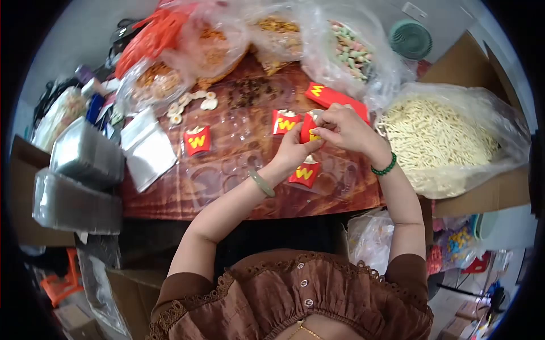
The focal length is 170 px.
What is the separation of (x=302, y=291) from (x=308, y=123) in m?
0.300

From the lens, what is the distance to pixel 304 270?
231 mm

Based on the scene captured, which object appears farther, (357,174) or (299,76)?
(299,76)

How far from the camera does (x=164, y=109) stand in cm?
43.6

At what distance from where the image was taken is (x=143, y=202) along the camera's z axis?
0.401 m

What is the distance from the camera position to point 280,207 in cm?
43.3

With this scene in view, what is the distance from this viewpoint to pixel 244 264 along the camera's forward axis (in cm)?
24.5

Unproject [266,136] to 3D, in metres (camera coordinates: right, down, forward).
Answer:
(-0.029, -0.101, 0.461)

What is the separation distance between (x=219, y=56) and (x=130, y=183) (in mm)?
464

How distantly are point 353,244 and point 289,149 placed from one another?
0.644 m

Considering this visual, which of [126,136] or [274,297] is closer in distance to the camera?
[274,297]

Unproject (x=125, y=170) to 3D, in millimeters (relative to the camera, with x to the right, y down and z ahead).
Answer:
(-481, -9, 397)

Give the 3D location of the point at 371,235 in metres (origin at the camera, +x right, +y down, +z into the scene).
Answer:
(0.434, 0.283, 0.672)

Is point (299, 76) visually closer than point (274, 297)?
No

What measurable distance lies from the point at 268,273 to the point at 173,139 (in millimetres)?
444

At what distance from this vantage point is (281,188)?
0.445 meters

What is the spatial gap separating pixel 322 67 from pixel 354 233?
2.324ft

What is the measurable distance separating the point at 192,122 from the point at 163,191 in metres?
0.220

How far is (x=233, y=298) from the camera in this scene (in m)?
0.165

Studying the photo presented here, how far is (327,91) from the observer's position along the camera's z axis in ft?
1.594

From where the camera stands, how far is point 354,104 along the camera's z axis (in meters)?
0.488
